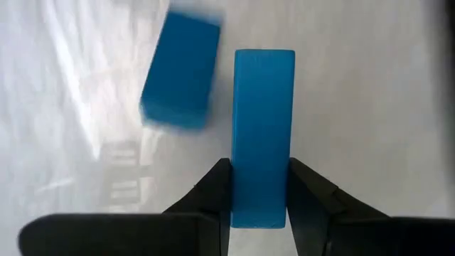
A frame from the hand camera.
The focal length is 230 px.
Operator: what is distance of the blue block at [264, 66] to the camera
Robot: about 8.7 centimetres
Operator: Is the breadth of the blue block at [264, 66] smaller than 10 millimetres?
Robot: no
